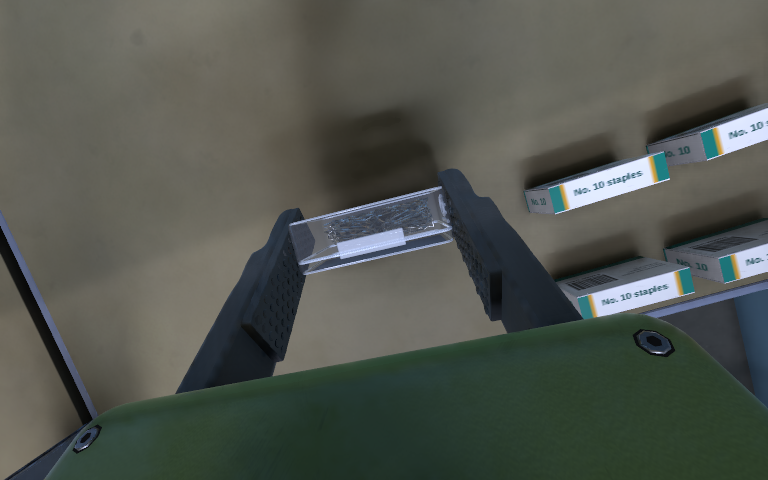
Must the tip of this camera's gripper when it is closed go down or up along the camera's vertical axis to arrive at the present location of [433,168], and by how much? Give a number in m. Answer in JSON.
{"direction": "up", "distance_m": 0.023}

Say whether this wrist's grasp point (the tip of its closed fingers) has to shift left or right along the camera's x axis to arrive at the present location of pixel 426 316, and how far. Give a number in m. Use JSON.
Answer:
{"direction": "right", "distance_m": 0.033}

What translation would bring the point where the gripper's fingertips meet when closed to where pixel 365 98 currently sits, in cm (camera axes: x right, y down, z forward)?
(-0.5, -6.4, 1.7)

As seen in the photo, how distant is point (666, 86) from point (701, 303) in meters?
0.125

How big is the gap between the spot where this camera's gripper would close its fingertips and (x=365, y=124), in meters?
0.053

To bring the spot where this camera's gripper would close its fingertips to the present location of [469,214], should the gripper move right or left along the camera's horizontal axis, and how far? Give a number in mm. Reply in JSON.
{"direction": "right", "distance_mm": 36}

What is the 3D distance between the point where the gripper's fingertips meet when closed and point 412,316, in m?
0.079

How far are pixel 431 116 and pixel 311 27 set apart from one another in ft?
0.283

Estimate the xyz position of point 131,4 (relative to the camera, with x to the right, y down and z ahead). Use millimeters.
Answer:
(-152, -142, 166)

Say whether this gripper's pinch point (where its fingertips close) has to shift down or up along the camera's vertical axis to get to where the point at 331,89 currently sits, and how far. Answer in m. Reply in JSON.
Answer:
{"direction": "up", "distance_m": 0.069}

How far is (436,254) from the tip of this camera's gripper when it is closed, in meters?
0.054

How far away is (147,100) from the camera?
172 mm

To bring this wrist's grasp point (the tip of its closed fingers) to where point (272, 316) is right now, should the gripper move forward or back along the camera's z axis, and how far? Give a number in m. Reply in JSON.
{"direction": "back", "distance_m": 0.052}

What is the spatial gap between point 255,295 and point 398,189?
0.341 ft

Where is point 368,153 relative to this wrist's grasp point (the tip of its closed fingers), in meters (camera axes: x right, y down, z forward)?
(-0.003, -0.033, 0.021)

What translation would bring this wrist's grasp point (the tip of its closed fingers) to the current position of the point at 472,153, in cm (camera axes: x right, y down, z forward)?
(5.8, -3.1, 1.6)

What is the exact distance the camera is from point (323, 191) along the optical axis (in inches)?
6.71

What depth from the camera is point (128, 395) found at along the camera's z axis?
201mm

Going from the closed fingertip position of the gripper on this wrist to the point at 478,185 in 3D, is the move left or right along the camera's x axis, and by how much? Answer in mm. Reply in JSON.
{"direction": "right", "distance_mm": 62}

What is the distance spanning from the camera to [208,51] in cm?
16.6
